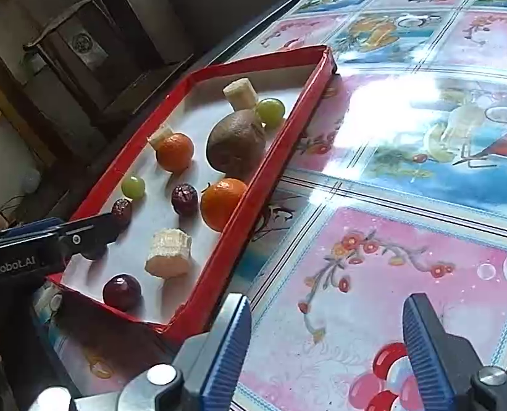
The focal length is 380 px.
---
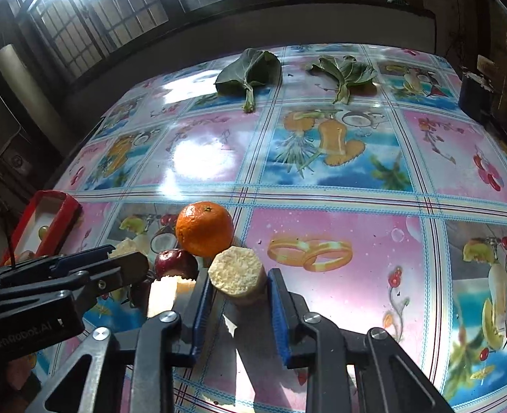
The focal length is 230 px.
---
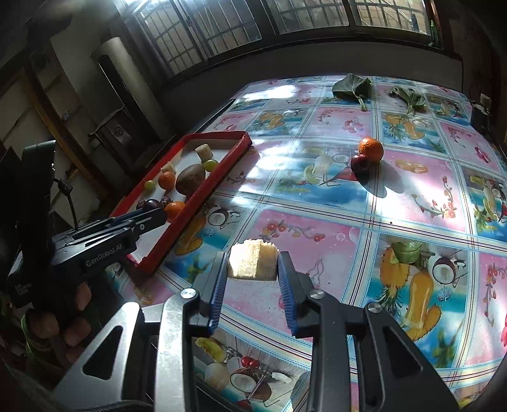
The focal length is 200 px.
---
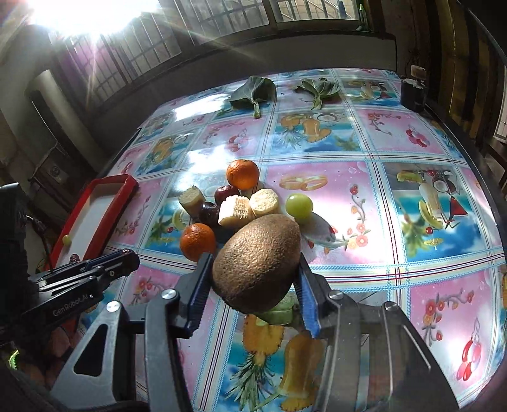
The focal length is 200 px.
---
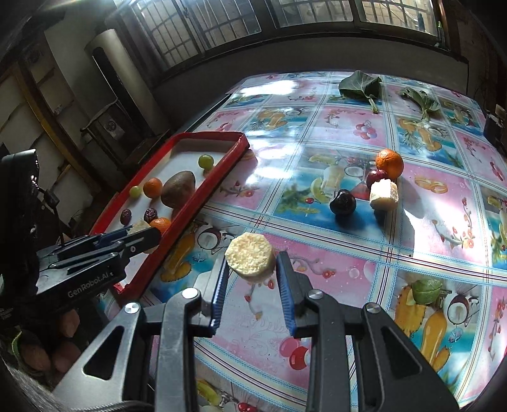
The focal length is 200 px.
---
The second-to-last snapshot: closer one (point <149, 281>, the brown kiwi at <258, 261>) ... the brown kiwi at <258, 261>
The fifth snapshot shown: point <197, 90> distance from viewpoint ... 1463mm
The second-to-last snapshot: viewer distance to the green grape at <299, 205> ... 173mm
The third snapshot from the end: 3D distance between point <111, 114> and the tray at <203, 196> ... 1700mm
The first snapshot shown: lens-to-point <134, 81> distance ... 1748mm
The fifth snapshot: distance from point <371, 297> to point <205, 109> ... 612mm
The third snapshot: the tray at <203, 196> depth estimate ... 287mm
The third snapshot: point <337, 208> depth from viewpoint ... 212mm
